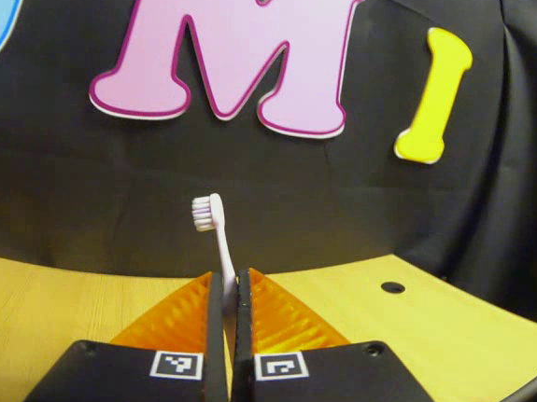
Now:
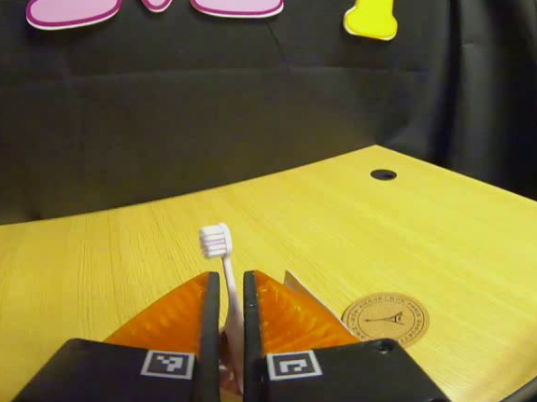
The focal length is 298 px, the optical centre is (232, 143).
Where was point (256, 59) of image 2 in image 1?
[304, 174]
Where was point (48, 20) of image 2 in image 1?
[112, 105]
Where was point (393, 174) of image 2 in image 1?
[402, 288]
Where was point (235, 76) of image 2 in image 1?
[280, 189]
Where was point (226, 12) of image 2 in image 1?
[288, 129]
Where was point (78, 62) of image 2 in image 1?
[133, 150]
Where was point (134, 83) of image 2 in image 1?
[183, 180]
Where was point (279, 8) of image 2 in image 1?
[339, 130]
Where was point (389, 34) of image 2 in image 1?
[433, 158]
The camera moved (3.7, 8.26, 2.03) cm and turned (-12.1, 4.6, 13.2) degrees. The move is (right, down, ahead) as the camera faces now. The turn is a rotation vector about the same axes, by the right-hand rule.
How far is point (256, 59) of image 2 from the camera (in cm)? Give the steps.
Match in image 1: (304, 174)
Lens distortion: too large to triangulate
Depth: about 43.6 cm
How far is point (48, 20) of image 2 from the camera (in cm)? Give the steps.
Match in image 1: (112, 105)
Lens distortion: too large to triangulate
Depth: about 28.5 cm
